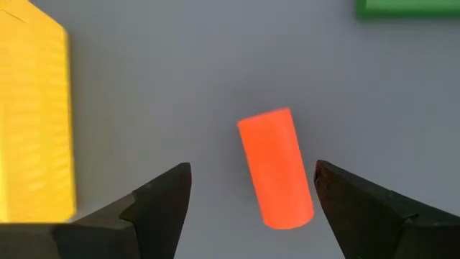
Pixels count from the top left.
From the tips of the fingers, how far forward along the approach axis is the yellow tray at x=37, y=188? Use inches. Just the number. 0.6
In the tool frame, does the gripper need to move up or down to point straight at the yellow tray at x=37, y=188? down
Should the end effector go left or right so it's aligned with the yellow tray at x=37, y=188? left
